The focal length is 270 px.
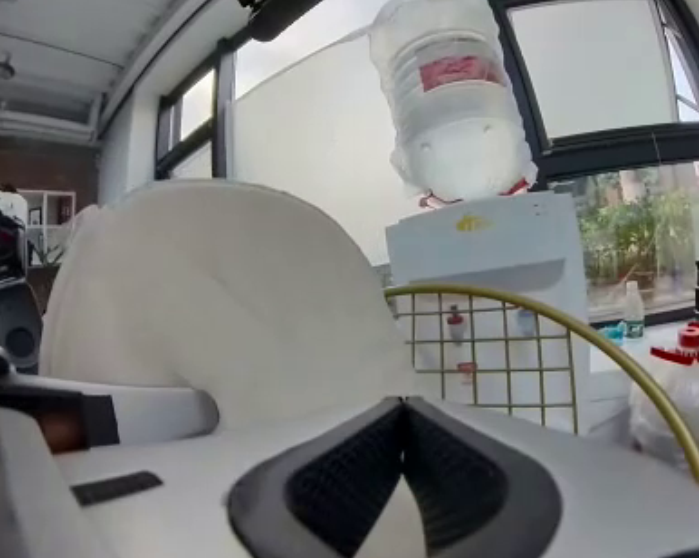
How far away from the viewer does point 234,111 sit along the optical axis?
1.631 meters

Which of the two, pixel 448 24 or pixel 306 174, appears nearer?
pixel 448 24

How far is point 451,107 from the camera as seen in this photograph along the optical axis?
1.240 feet

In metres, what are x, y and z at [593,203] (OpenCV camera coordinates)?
(0.926, -0.289, 0.780)

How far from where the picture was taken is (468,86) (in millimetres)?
360

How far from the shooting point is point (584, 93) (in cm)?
69.2

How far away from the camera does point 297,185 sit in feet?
4.584

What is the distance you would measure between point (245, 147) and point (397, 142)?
143.8 centimetres

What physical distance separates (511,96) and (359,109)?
0.951m

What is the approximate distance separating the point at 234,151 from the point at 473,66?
1673 mm

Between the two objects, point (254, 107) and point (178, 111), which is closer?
point (254, 107)

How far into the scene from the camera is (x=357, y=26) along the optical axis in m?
1.127

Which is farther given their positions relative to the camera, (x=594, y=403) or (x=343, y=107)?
(x=343, y=107)

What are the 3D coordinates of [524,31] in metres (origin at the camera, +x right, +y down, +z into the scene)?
(0.686, -1.044, 0.745)

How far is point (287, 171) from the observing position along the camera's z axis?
4.685ft

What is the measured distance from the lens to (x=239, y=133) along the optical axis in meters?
1.609

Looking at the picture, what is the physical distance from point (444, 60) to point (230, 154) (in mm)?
1643

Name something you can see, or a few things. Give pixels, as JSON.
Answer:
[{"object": "water dispenser", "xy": [489, 250]}, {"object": "cushion", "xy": [205, 281]}]
